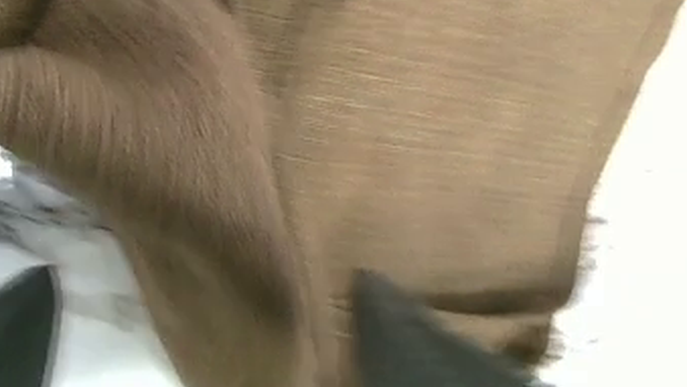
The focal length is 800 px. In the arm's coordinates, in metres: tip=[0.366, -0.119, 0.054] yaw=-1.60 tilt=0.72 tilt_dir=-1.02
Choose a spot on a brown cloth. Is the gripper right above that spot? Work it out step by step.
Brown cloth: pixel (337, 23)
Spot straight below the gripper: (183, 269)
Error right in the image ≈ 0.060 m
Error up in the image ≈ 0.031 m
Image right, in the arm's axes = (cos(yaw), sin(yaw)) = (cos(-1.60), sin(-1.60)) = (-0.029, -1.000)
Image up, in the arm's axes = (-sin(yaw), cos(yaw)) = (1.000, -0.029)
Move = error right * image right + error up * image up = 0.060 * (-0.029, -1.000) + 0.031 * (1.000, -0.029) = (0.029, -0.061) m
Goal = tip + move = (0.366, -0.119) + (0.029, -0.061) = (0.395, -0.180) m
Distance to move = sqrt(0.029^2 + (-0.061)^2) = 0.068 m
Lined up (within 0.02 m)? 0.068 >= 0.02, so no
